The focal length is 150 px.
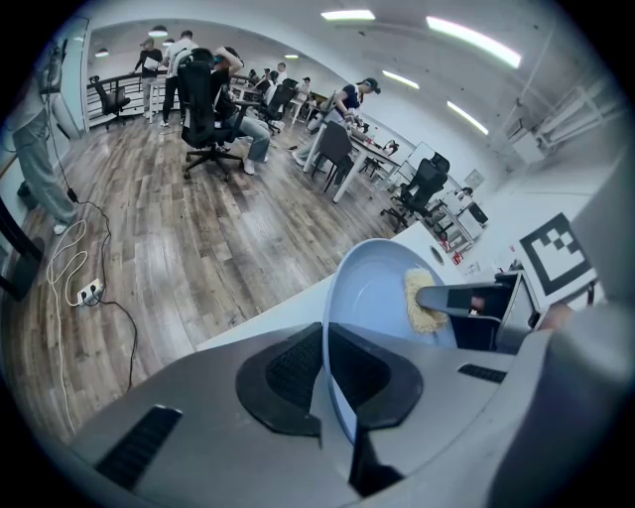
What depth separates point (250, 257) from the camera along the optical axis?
92.5 centimetres

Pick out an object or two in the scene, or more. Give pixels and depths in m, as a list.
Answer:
- blue plate (375, 292): 0.152 m

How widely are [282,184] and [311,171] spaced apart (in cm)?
75.3

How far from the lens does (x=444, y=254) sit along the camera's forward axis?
16.02 inches

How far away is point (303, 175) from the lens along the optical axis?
75.38 inches

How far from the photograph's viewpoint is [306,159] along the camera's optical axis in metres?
2.09

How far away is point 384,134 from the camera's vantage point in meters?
4.17

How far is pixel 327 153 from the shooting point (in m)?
1.58

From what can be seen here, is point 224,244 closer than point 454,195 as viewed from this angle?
Yes

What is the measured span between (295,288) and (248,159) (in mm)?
1422

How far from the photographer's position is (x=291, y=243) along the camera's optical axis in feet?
3.74

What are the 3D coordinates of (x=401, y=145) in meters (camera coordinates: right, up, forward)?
(2.631, 3.512, 3.992)

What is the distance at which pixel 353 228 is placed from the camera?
1.65 metres

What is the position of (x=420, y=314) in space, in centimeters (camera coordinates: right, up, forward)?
(12.5, -7.9, 16.2)

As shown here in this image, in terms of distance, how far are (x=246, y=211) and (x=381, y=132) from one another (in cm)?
561.2

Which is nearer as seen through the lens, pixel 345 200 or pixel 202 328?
pixel 202 328

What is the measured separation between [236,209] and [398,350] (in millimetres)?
1315
